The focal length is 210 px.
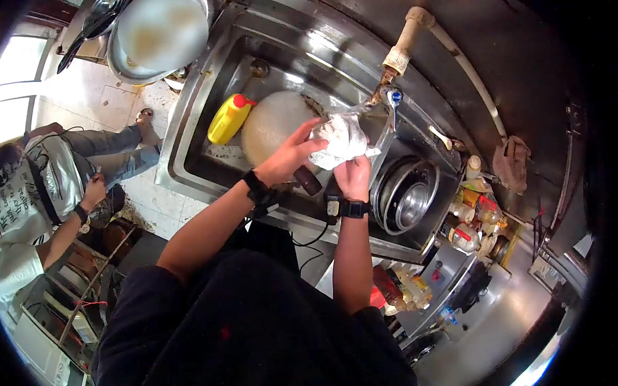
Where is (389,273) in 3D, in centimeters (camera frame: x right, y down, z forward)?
(35.0, 34.1, 79.0)

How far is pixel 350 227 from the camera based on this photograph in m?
0.42

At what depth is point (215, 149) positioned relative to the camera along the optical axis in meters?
0.65

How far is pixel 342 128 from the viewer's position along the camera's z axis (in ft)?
1.15

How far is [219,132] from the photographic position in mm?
439

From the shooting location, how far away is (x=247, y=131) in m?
0.53

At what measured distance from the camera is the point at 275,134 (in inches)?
20.92

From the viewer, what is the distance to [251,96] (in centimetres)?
62.9

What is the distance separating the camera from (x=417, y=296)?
26.72 inches

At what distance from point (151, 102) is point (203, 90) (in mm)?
880

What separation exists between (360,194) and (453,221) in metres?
0.62

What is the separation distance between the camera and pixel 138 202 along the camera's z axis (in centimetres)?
106.9

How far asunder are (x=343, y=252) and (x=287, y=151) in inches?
9.46

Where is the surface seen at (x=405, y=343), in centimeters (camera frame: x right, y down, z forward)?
(103.3, 151.1, 149.2)

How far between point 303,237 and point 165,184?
0.49 metres

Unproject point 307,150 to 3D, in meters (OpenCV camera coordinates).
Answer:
(-0.002, -0.071, 0.339)

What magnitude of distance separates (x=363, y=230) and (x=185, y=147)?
484 millimetres
